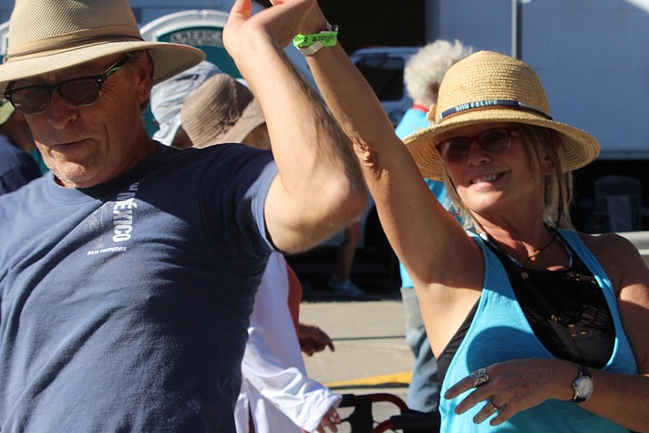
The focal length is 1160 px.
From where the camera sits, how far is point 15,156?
540cm

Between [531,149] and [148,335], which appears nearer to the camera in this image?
[148,335]

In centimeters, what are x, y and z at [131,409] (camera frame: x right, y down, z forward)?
(-36, 36, 217)

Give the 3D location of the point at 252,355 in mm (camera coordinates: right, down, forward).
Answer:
(-216, 423, 3530)

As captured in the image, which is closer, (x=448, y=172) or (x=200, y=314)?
(x=200, y=314)

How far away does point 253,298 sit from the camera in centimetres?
238

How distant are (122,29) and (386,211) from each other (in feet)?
2.20

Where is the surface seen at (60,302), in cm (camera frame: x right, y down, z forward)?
(-51, 16, 226)

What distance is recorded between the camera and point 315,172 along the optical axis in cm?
199

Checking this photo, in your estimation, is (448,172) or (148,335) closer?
(148,335)

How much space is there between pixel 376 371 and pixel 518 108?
6.04 metres

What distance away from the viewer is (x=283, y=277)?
3.78 metres

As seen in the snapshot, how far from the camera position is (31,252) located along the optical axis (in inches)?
90.5

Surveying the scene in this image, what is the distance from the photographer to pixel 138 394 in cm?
217

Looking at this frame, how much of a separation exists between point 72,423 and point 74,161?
0.52 meters

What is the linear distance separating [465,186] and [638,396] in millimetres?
622

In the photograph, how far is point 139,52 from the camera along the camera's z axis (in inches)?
96.9

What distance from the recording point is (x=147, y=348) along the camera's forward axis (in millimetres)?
2189

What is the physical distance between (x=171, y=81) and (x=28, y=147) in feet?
5.24

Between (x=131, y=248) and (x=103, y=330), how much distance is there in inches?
6.4

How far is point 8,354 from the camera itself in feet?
7.61
